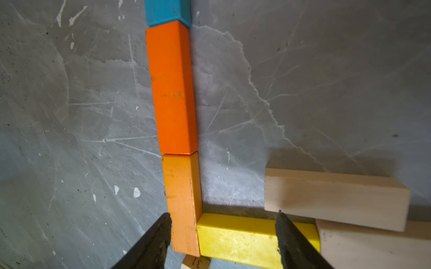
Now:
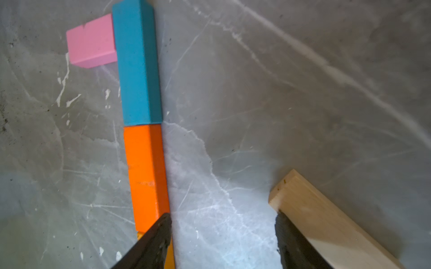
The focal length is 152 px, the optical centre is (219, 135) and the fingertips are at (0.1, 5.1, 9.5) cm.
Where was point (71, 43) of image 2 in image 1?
out of view
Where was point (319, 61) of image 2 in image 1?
out of view
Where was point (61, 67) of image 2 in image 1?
out of view
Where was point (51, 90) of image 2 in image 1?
[49, 6]
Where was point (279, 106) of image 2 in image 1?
out of view
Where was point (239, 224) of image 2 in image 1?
[280, 138]
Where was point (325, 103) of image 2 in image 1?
out of view
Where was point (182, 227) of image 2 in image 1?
[211, 150]
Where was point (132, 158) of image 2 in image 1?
[157, 67]
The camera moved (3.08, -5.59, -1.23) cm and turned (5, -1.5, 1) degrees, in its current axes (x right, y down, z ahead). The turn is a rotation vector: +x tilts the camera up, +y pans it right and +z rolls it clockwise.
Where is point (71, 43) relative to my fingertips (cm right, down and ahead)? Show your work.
In image 1: out of view, so can't triangulate
Estimated depth ≈ 14.3 cm
Right of the camera ≈ -14.1 cm
Down from the camera ≈ -8.1 cm
From the fingertips = (right, down, depth) − fingertips = (-14.1, -8.1, 14.3) − (0.1, 5.1, 9.5) = (-14.2, -13.2, 4.8) cm
Between the fingers? no
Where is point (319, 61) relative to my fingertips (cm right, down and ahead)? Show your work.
In image 1: out of view, so can't triangulate
Estimated depth ≈ 9.4 cm
Right of the camera ≈ 6.1 cm
Down from the camera ≈ -4.3 cm
From the fingertips = (right, down, depth) − fingertips = (6.1, -4.3, 9.4) − (0.1, 5.1, 9.5) = (6.0, -9.4, -0.1) cm
Between the fingers? no
